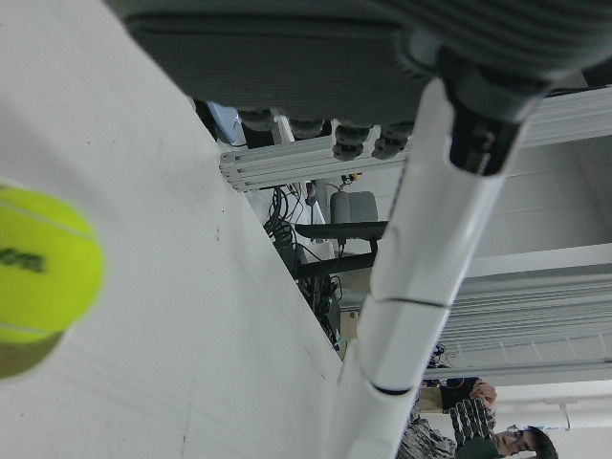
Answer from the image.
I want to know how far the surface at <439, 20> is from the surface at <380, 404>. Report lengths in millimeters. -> 137 mm
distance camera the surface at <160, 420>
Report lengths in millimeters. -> 446 mm
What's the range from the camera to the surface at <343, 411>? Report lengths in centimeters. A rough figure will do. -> 18 cm
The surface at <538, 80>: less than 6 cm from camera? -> no
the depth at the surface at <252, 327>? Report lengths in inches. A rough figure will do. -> 29 in
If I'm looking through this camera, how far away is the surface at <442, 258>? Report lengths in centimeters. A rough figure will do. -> 11 cm
